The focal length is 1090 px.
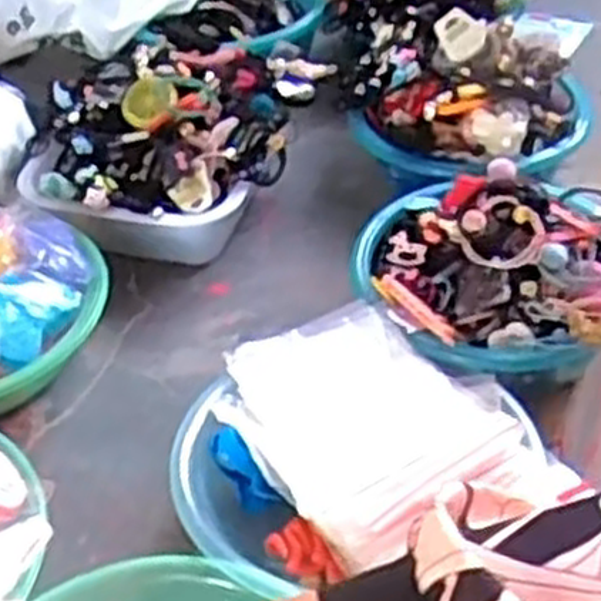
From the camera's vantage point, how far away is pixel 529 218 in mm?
805

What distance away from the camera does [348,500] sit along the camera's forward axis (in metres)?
0.682

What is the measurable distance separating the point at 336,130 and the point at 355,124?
0.036 metres

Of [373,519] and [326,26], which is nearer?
[373,519]

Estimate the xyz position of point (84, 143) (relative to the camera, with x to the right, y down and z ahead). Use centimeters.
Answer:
(-20.0, -14.6, 100.1)

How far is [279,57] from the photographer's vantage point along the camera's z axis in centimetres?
109.6

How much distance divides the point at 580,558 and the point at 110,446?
544 mm

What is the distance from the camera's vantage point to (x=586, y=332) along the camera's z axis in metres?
0.783

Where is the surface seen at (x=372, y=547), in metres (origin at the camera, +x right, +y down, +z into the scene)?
(0.043, 0.147, 0.661)

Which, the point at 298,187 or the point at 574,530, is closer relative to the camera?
the point at 574,530

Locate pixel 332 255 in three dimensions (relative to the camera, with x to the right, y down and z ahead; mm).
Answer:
(30, -42, 1017)

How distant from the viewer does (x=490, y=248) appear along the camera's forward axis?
2.579 ft

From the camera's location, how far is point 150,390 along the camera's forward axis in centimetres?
88.7

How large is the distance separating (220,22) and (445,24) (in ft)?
1.023

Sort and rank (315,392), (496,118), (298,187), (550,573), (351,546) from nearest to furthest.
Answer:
(550,573) < (351,546) < (315,392) < (496,118) < (298,187)

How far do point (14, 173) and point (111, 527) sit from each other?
0.402m

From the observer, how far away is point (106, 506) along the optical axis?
31.15 inches

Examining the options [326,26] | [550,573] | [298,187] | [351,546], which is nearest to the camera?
[550,573]

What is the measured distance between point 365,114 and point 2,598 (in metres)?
0.581

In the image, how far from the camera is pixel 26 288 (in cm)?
84.1

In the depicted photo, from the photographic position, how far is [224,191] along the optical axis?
37.90 inches

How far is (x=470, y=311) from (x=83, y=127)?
0.416 m

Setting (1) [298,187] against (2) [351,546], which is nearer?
(2) [351,546]
